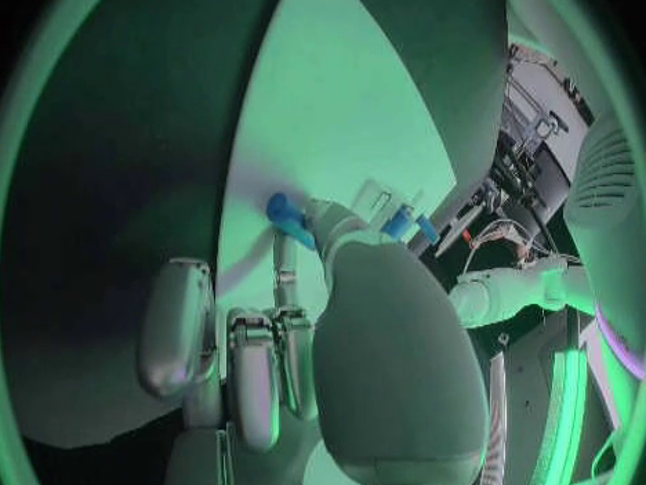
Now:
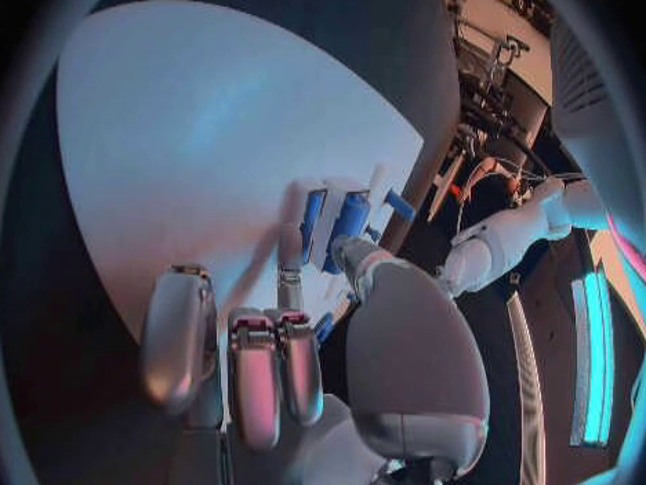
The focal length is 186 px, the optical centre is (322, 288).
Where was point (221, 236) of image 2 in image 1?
[319, 190]
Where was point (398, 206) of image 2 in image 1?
[426, 228]
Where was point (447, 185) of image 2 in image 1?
[461, 229]
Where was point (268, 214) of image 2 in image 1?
[350, 191]
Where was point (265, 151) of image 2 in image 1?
[369, 144]
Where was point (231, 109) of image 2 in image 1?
[365, 105]
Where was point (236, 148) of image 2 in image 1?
[356, 132]
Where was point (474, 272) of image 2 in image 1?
[471, 311]
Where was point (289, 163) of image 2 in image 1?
[376, 161]
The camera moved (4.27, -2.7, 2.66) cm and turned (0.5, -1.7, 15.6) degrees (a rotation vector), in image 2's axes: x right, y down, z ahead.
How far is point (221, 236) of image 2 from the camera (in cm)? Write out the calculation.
Same point in image 1: (319, 190)
Lens distortion: too large to triangulate
Estimated depth ≈ 9.2 cm
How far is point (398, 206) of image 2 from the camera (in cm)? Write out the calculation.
Same point in image 1: (426, 228)
Lens distortion: too large to triangulate
Estimated depth ≈ 22.9 cm
